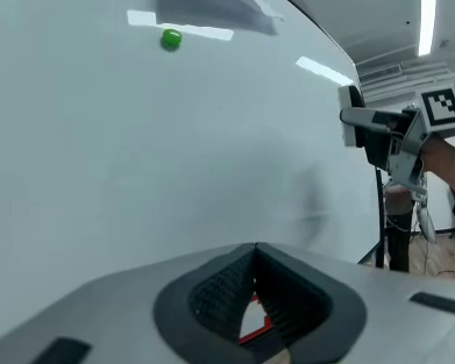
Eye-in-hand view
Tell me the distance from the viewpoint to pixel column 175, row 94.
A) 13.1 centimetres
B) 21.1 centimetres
B)
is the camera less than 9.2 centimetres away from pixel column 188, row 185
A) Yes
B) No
B)
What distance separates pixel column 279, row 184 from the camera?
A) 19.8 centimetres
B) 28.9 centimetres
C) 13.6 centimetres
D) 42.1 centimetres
B)
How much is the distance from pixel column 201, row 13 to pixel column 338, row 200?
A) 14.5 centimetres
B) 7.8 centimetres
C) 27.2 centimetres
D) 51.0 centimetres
D)
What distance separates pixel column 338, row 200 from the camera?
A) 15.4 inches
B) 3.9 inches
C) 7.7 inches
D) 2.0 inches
A)
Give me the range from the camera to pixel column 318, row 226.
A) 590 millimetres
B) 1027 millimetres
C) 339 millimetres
C)
